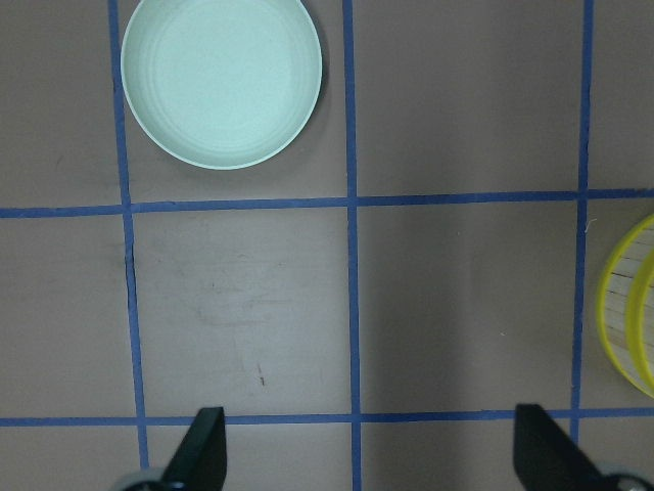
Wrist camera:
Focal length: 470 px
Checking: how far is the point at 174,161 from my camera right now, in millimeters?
Depth: 501 mm.

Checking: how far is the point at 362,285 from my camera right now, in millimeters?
Depth: 511 mm.

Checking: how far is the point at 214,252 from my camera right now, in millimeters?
Depth: 511 mm.

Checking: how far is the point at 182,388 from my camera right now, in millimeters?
Depth: 527 mm.

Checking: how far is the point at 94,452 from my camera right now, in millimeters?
Depth: 538 mm.

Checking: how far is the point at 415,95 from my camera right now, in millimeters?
Depth: 489 mm.

